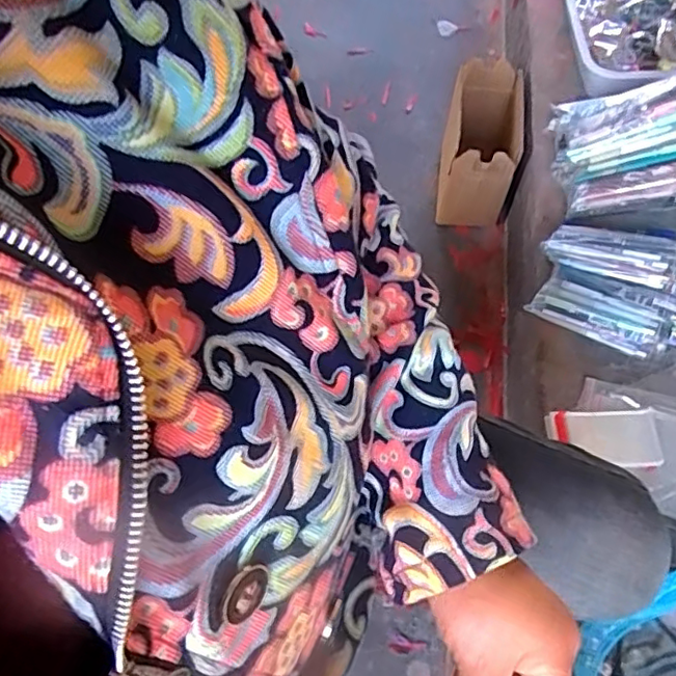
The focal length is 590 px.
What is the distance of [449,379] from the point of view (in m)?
0.346

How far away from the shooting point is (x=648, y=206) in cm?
81.8

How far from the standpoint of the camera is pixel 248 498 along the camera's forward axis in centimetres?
22.5

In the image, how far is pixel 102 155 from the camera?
0.180 meters

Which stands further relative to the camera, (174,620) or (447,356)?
(447,356)

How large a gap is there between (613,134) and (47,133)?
0.794m

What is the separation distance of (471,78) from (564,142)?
302mm

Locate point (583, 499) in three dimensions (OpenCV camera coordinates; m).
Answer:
(0.187, 0.124, 0.456)

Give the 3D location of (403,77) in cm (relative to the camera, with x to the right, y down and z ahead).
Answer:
(15.0, -59.8, 135.6)

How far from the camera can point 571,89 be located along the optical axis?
100.3 centimetres

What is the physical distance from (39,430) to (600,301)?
734mm

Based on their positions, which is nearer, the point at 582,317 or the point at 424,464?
the point at 424,464

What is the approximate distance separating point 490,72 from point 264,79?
97.4 cm

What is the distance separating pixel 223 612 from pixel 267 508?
0.133 ft

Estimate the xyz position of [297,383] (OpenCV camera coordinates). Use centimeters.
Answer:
(-1.7, 1.9, 24.6)

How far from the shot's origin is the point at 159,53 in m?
0.184

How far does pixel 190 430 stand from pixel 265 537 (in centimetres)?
6.1

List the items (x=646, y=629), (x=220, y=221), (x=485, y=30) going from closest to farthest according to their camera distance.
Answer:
(x=220, y=221) < (x=646, y=629) < (x=485, y=30)

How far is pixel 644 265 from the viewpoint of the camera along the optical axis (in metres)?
0.762

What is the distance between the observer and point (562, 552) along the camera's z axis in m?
0.444

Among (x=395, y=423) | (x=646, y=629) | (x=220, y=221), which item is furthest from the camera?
(x=646, y=629)

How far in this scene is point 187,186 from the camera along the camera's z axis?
195 millimetres

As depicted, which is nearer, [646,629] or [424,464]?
[424,464]
